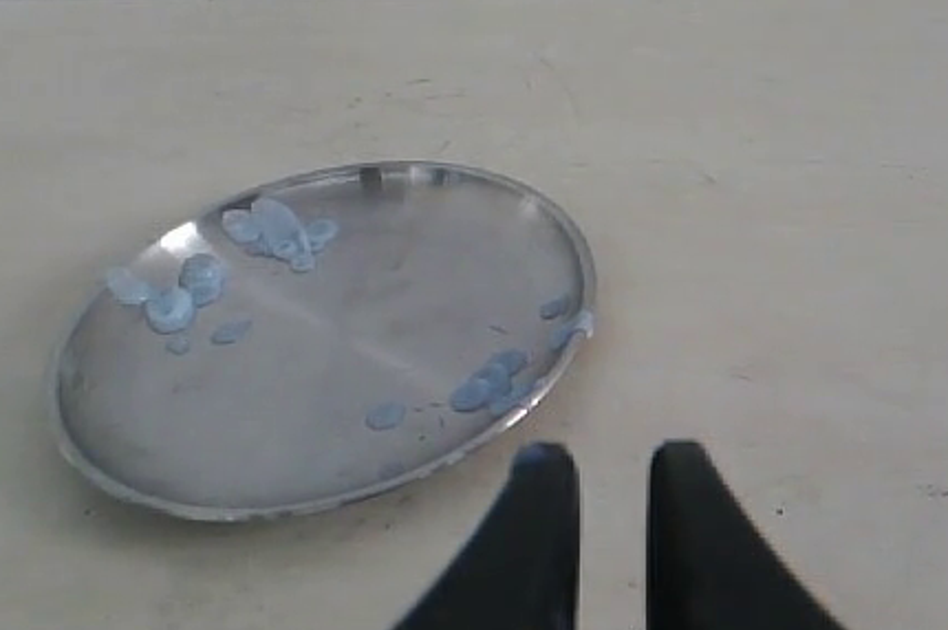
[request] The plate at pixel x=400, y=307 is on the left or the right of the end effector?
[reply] Left.
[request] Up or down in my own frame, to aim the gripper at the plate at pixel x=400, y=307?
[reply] Down.
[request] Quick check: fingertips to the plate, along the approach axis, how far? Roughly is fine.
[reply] 28 centimeters.
